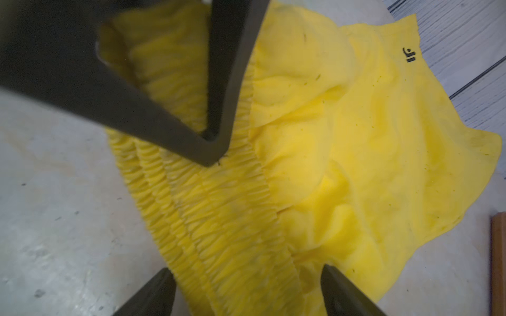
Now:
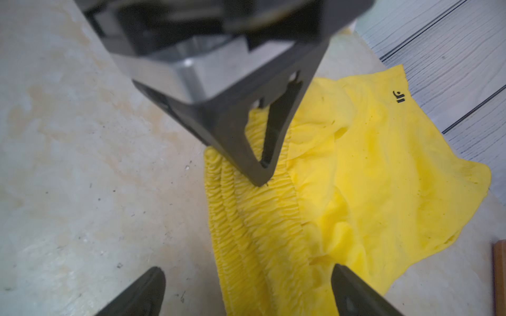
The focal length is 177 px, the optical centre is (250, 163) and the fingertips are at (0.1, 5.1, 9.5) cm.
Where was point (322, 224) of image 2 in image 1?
[315, 208]
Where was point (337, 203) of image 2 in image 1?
[337, 182]
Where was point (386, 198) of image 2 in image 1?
[395, 174]
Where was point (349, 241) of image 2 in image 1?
[353, 227]
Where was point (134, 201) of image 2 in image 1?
[58, 198]
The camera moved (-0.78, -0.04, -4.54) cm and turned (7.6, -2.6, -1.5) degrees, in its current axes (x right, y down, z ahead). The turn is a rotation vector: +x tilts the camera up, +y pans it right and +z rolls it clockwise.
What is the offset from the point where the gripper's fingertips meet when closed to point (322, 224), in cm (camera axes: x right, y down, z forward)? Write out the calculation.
Match in image 1: (315, 208)
Lens distortion: small, but non-square pixels can throw off triangulation
Estimated depth ≈ 18.1 cm
Right of the camera ≈ 7.4 cm
Down from the camera ≈ 5.7 cm
From the fingertips = (right, down, depth) − fingertips = (7.4, 5.7, 18.1) − (0.1, 5.1, 9.5) = (7.3, 0.6, 8.6) cm
Between the fingers? no
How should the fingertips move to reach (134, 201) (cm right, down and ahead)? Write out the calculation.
Match in image 1: (58, 198)
Lens distortion: small
Without the rotation = (58, 198) rotated by (-7.6, 2.6, 1.5) degrees = (68, 216)
Disparity in x = 68 − 134 = -66 px
Pixels from centre = 68 − 250 = -182 px
Depth = (focal length × move right − pixels from centre × move ahead) / disparity = (177 × (-0.78) − (-182) × (-4.54)) / (-66) = (-138.06 − 826.28) / (-66) = -964.34 / (-66) = 14.6 cm
Right of the camera ≈ -9.6 cm
Down from the camera ≈ 2.9 cm
From the fingertips = (right, down, depth) − fingertips = (-9.6, 2.9, 14.6) − (0.1, 5.1, 9.5) = (-9.7, -2.2, 5.1) cm
Between the fingers? no
